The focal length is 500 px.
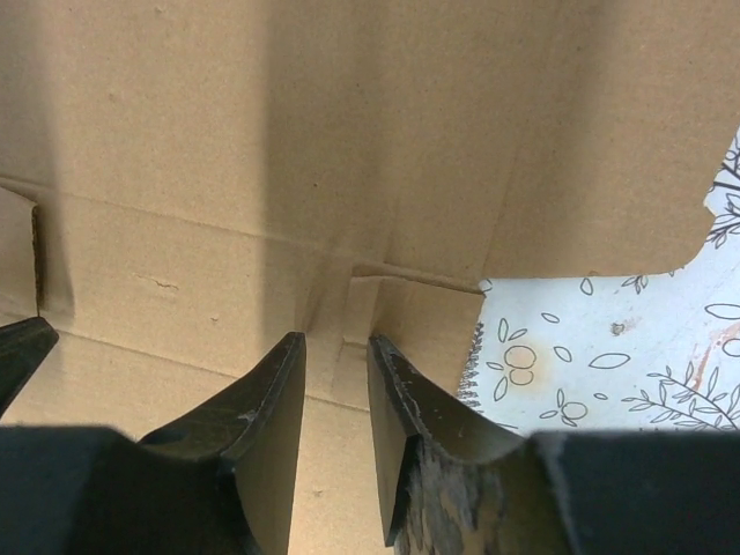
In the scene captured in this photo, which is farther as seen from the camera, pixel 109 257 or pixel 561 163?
pixel 109 257

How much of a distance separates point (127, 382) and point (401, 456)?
0.127m

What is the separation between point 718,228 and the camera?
0.130 meters

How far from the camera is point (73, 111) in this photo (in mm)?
139

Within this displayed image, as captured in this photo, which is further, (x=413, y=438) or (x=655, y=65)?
(x=655, y=65)

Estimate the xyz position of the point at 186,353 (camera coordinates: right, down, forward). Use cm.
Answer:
(-6.0, 2.5, 16.0)

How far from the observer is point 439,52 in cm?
12.3

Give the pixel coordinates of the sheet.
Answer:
(306,139)

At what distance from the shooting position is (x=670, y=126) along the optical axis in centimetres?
12.3

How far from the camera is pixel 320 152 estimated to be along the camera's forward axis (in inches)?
5.30

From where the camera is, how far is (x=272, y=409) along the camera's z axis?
0.286 feet

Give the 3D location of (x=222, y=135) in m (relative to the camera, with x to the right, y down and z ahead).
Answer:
(-0.041, -0.039, 0.136)

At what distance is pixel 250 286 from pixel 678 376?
125mm

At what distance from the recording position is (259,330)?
15.4 cm

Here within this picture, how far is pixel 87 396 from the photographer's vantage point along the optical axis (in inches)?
6.73

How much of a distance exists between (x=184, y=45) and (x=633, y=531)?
0.463ft

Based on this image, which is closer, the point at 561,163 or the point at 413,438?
the point at 413,438

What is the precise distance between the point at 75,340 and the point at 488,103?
0.493ft
